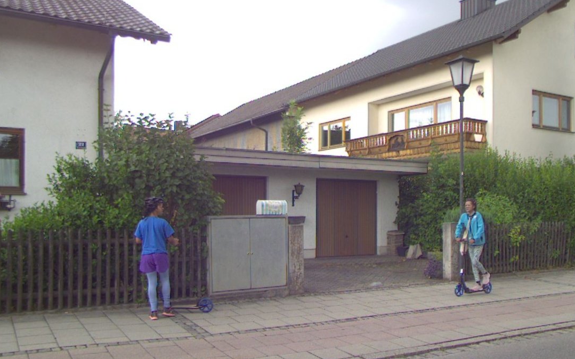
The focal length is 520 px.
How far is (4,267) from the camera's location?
6.56 meters

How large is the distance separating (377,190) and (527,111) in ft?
22.0

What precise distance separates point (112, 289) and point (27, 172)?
4735mm

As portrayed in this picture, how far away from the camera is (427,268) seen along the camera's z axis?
427 inches

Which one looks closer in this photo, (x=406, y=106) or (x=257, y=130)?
(x=406, y=106)

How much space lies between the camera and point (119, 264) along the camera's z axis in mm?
7044

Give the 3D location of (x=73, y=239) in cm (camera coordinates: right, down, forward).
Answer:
(-278, 75, 673)

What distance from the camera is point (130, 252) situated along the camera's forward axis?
23.3 feet

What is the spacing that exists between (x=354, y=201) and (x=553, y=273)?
6.62 m

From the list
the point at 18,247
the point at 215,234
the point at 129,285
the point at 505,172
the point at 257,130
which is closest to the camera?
the point at 18,247

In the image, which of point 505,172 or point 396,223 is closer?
point 505,172

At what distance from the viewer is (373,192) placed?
16.8m

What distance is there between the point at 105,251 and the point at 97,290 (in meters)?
0.52

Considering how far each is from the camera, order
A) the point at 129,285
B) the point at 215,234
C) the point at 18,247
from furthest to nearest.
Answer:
the point at 215,234, the point at 129,285, the point at 18,247

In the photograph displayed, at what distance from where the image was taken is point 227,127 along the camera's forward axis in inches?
1406

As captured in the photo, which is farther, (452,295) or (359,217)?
(359,217)

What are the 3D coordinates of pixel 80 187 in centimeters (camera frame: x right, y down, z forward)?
(-292, 10, 733)

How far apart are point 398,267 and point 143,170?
22.6 ft

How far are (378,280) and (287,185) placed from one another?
19.8ft

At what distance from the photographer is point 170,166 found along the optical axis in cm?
778

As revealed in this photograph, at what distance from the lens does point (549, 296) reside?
8.53m

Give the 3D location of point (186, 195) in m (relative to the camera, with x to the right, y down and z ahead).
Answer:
(-1.48, 0.23, 7.59)

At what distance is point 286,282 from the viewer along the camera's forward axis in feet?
27.4
